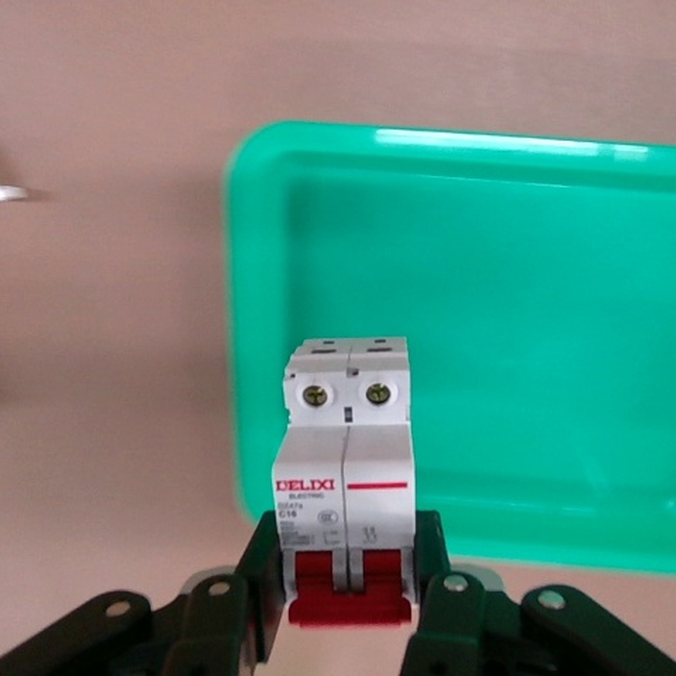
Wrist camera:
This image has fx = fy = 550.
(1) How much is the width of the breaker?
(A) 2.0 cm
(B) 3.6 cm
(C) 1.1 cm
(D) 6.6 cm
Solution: B
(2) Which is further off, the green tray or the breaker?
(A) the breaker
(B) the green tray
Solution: B
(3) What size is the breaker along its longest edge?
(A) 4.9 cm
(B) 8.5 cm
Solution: B
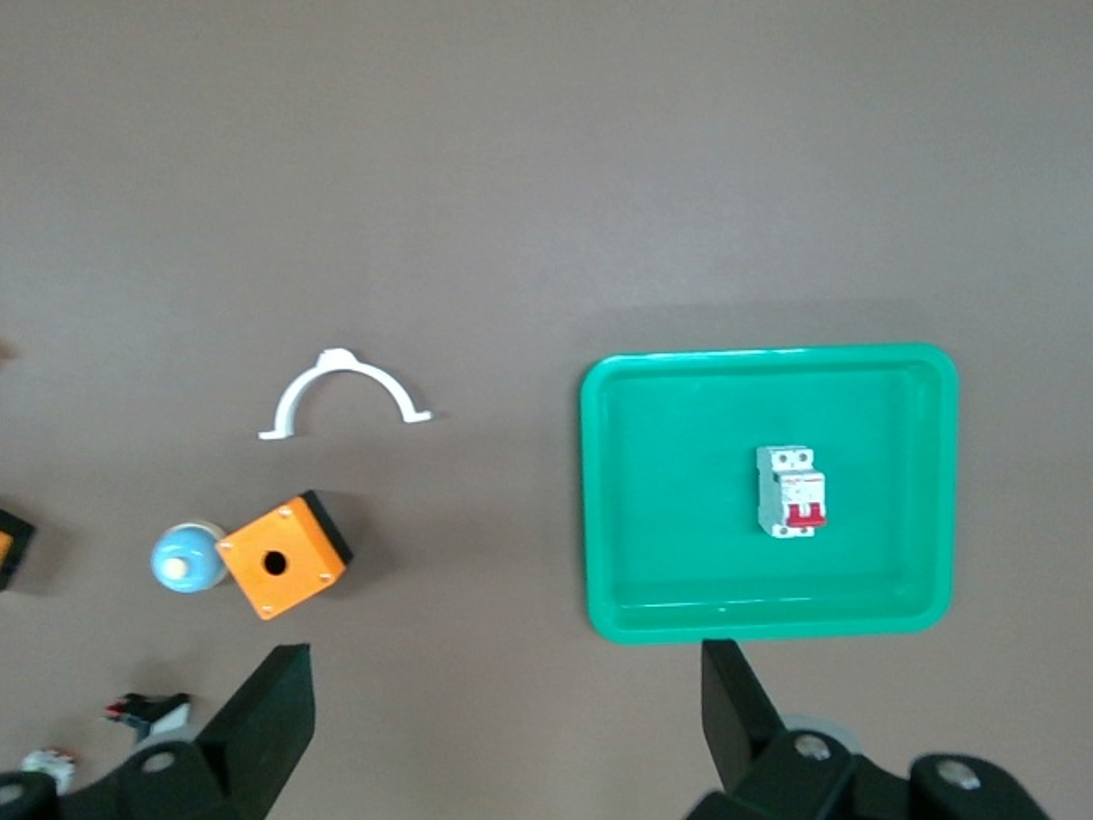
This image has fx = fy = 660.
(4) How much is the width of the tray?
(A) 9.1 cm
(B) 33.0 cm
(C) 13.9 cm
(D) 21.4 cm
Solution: B
